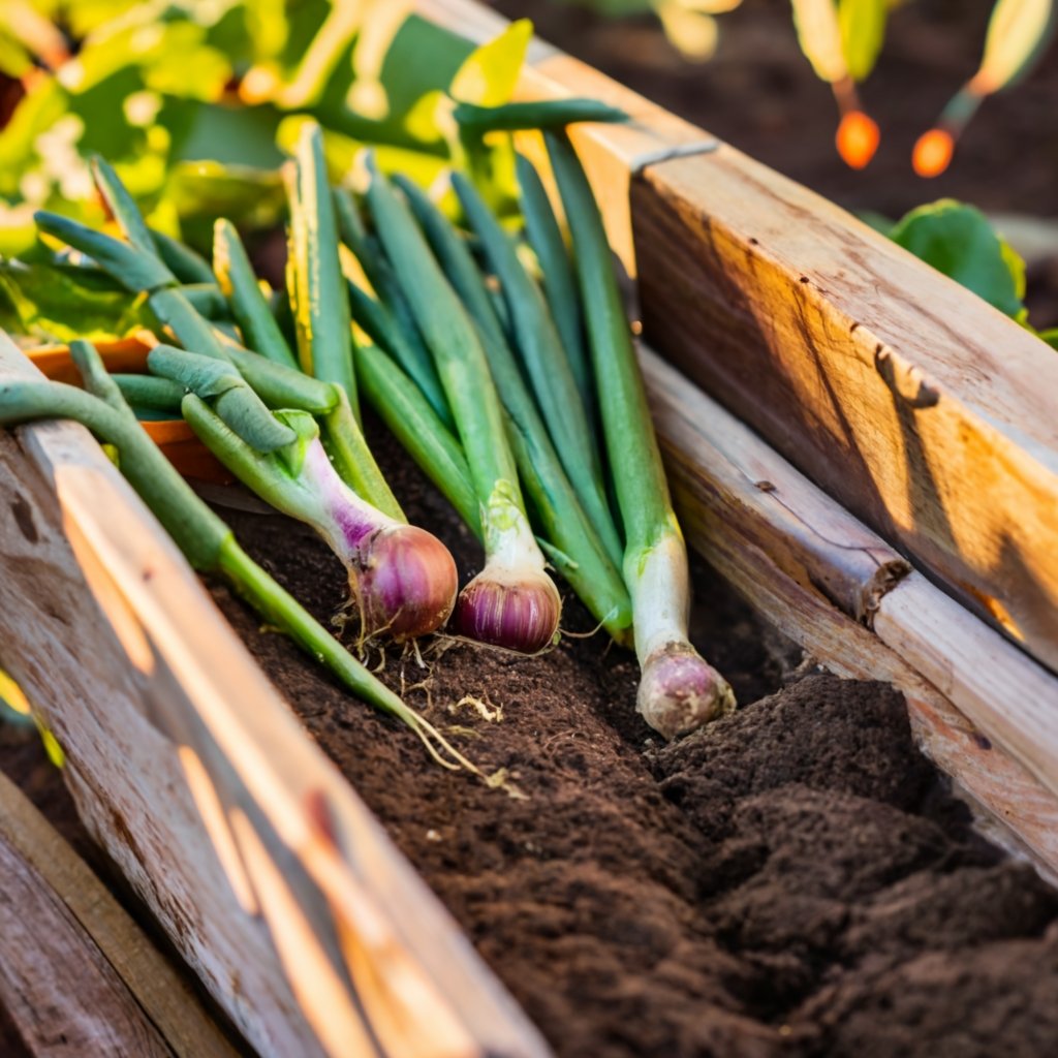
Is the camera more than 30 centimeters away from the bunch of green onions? Yep
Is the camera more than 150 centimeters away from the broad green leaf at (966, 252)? Nope
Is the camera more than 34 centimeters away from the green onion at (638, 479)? Yep
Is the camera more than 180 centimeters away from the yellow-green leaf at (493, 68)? Nope
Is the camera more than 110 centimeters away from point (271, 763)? Nope
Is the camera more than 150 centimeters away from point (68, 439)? Nope
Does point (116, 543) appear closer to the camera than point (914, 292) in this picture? Yep
